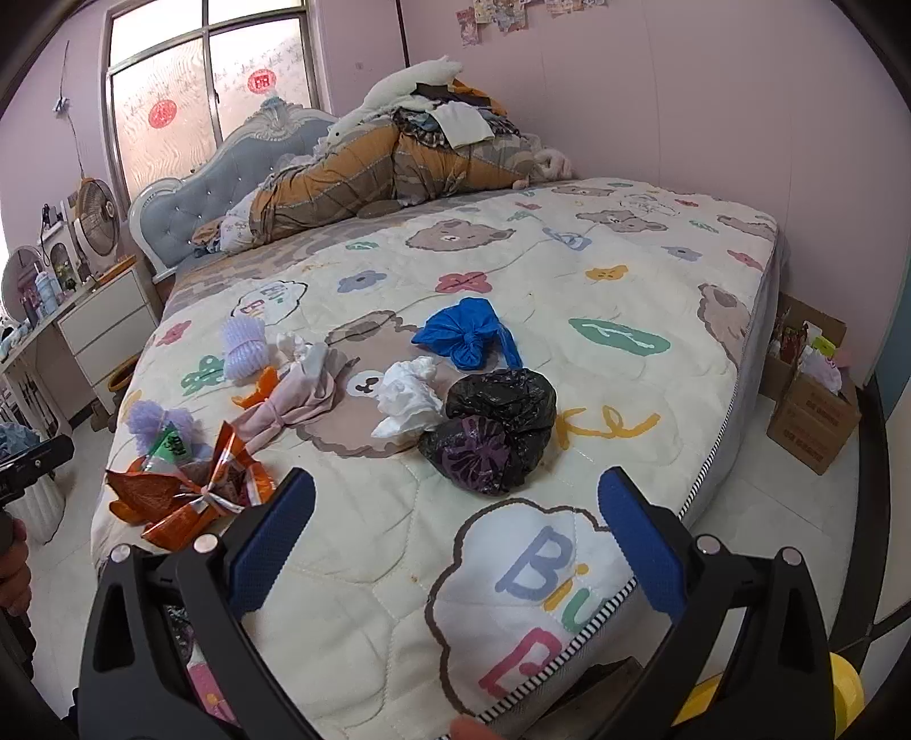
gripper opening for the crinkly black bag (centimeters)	6.9
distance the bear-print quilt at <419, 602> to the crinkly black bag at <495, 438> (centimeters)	10.3
